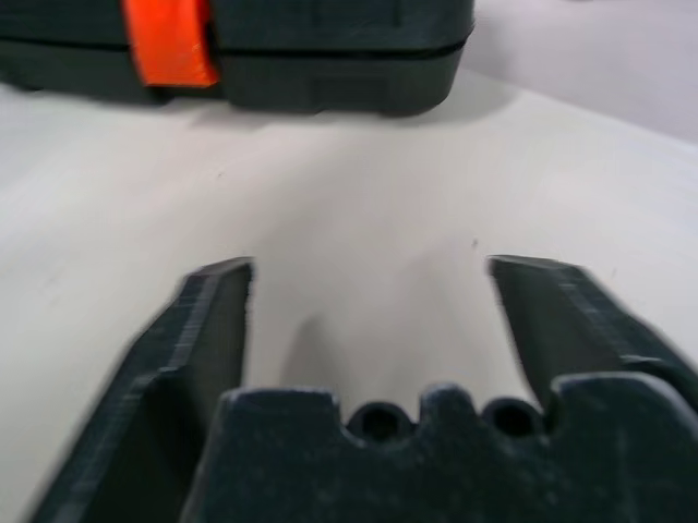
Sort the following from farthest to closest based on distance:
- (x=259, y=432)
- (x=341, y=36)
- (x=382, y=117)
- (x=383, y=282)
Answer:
(x=382, y=117), (x=341, y=36), (x=383, y=282), (x=259, y=432)

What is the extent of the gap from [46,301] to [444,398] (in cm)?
11.8

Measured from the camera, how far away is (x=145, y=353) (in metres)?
0.062

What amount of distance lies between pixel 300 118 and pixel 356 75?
36 mm

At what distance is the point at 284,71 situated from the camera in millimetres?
175

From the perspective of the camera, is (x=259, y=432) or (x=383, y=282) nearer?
(x=259, y=432)

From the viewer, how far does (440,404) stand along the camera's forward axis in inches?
2.29

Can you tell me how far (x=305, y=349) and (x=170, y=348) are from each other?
0.199 ft

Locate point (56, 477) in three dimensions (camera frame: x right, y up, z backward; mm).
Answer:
(-36, -27, -52)

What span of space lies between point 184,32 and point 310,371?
13.2 centimetres

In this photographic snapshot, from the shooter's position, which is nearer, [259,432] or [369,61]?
[259,432]

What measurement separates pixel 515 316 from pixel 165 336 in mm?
67

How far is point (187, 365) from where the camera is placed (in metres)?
0.061

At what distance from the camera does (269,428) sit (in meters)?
0.053

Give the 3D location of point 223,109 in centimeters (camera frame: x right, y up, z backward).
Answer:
(-5.7, 6.9, -20.1)

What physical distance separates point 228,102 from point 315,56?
56 mm

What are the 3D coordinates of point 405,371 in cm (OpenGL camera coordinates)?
(1.6, -3.1, -11.6)

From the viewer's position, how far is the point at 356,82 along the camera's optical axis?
0.176m

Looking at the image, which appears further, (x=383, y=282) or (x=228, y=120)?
(x=228, y=120)

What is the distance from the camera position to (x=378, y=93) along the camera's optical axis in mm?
179

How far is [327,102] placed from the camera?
0.182 meters

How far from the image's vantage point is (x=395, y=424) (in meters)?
0.060

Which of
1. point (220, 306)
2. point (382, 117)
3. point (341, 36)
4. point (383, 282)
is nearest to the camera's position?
point (220, 306)
